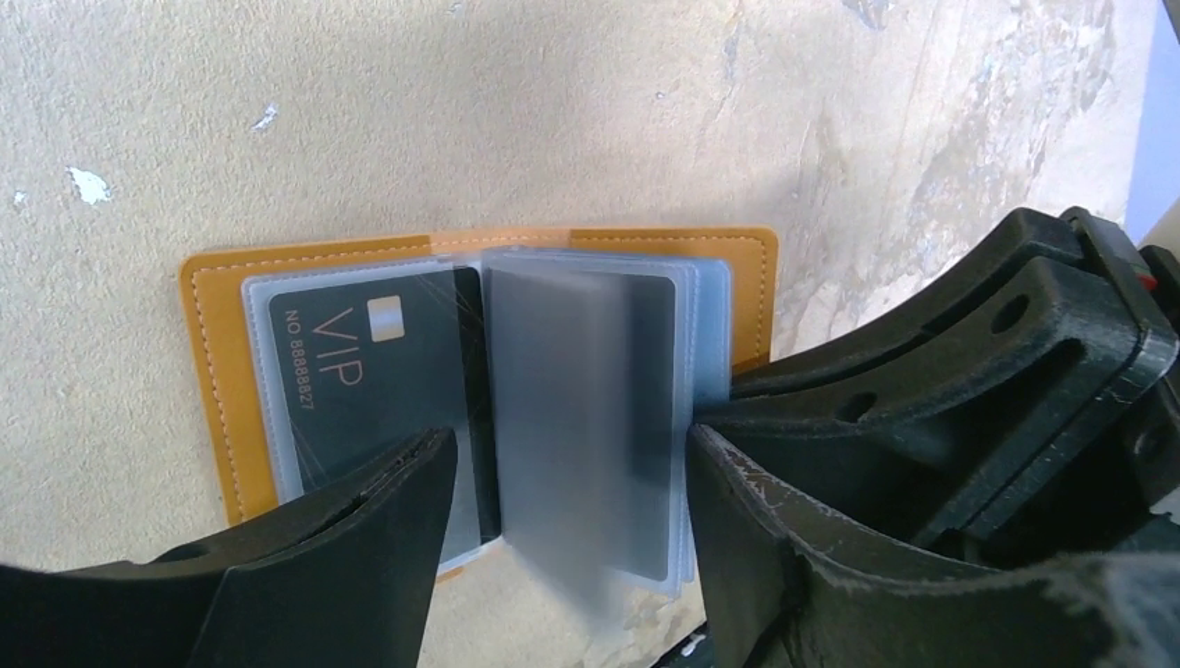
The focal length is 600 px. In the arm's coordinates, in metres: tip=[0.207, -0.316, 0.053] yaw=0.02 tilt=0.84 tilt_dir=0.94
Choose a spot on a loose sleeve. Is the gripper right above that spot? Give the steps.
Loose sleeve: at (585, 418)
Where the gripper would land: (530, 419)
Offset right in the picture ≈ 0.006 m
Offset up in the picture ≈ 0.004 m
Picture right, in the arm's axes = (cos(yaw), sin(yaw)) = (cos(0.02), sin(0.02)) = (1.000, 0.020)
Picture up, in the arm's axes = (-sin(yaw), cos(yaw)) = (-0.020, 1.000)
Move = offset right × picture right + offset up × picture up = 0.006 × (1.000, 0.020) + 0.004 × (-0.020, 1.000) = (0.006, 0.004) m
Target = tip + move = (0.207, -0.316) + (0.006, 0.004) = (0.213, -0.312) m
Distance to move = √(0.006² + 0.004²) = 0.007 m
Lined up (within 0.02 m)? 0.007 < 0.02, so yes
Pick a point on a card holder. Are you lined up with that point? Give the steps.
Card holder: at (223, 376)
Where the gripper would land: (530, 419)
Offset right in the picture ≈ -0.070 m
Offset up in the picture ≈ 0.017 m
Picture right, in the arm's axes = (cos(yaw), sin(yaw)) = (cos(0.02), sin(0.02)) = (1.000, 0.020)
Picture up, in the arm's axes = (-sin(yaw), cos(yaw)) = (-0.020, 1.000)
Move = offset right × picture right + offset up × picture up = -0.070 × (1.000, 0.020) + 0.017 × (-0.020, 1.000) = (-0.070, 0.016) m
Target = tip + move = (0.207, -0.316) + (-0.070, 0.016) = (0.137, -0.300) m
Distance to move = √((-0.070)² + 0.016²) = 0.072 m
Lined up (within 0.02 m)? 0.072 ≥ 0.02, so no
